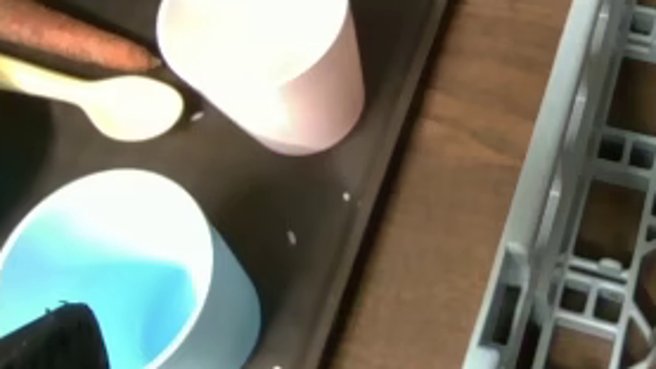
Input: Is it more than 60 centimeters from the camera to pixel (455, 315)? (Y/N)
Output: N.
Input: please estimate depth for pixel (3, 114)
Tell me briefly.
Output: About 42.6 centimeters.
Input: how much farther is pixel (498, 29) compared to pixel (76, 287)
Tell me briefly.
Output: Around 5.2 centimeters deeper.
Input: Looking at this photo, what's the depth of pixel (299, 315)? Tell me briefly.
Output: Around 34.2 centimeters.
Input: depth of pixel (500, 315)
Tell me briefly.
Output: 23.0 centimeters or so.
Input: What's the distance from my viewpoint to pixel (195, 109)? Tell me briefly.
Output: Around 39.6 centimeters.
